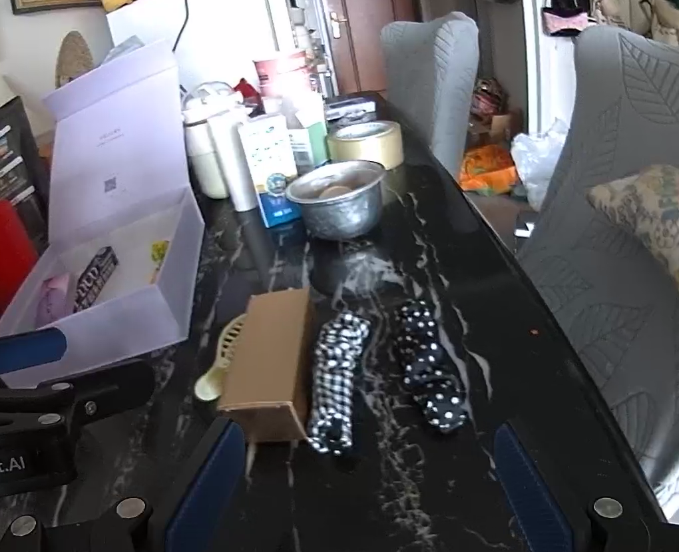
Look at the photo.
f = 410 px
The surface at [147, 174] — depth? I need it in millimeters. -> 479 mm
What's the range from the camera to the surface at [71, 220]? I need it in millimeters. -> 467 mm
Okay, the surface at [315, 153] versus the surface at [493, 481]: which one's closer to the camera? -> the surface at [493, 481]
From where the camera sits, does the surface at [176, 550] lie nearer than the surface at [524, 11]? Write 1 for yes and 0 for no. -> 1
